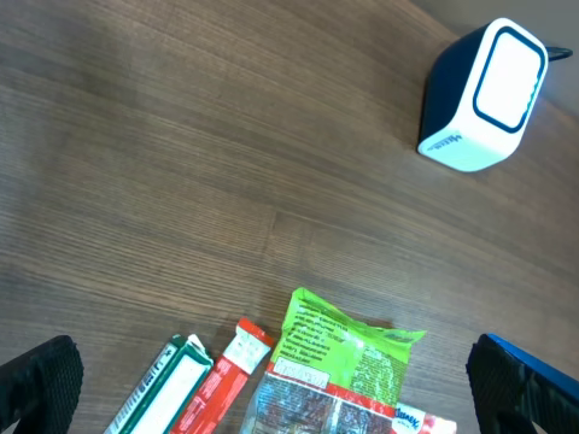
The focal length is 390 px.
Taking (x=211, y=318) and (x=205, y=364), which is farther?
(x=211, y=318)

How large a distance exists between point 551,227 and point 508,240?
3.59 inches

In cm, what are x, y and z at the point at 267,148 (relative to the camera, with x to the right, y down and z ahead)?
(-1.9, -5.8, 33.2)

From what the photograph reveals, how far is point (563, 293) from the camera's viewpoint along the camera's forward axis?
0.50 metres

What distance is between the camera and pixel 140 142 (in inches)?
11.21

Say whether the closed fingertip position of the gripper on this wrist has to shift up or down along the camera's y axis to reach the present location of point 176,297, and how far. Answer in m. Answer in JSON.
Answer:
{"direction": "down", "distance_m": 0.024}

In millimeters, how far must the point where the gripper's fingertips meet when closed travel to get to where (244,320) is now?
205

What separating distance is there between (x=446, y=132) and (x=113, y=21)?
300 mm

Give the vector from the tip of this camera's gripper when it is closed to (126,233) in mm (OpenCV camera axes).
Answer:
(-112, -23, 177)

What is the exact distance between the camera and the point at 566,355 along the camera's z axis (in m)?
0.48

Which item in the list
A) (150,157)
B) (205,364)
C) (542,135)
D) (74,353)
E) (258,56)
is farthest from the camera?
(542,135)

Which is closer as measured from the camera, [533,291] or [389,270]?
[389,270]

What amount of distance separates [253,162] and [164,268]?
11.2 centimetres

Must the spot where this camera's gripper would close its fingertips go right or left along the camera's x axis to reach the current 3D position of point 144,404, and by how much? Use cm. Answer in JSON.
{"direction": "left", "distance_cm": 8.6}

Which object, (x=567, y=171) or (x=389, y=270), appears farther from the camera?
(x=567, y=171)

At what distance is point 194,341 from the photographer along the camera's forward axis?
10.04 inches

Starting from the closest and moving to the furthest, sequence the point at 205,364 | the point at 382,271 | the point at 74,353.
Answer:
the point at 74,353, the point at 205,364, the point at 382,271

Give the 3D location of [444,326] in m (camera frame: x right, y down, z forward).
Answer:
(0.156, 0.110, 0.398)

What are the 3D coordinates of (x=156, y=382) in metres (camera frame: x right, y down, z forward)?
(-0.084, 0.105, 0.243)

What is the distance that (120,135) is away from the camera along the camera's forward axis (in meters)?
0.28

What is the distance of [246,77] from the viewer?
1.091 ft

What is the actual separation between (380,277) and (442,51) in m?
0.28

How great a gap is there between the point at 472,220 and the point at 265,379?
11.29 inches

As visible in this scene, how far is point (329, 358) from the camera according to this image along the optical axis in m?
0.31

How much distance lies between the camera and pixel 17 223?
243 mm

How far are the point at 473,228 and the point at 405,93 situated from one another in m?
0.17

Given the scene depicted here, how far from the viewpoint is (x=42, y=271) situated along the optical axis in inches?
9.67
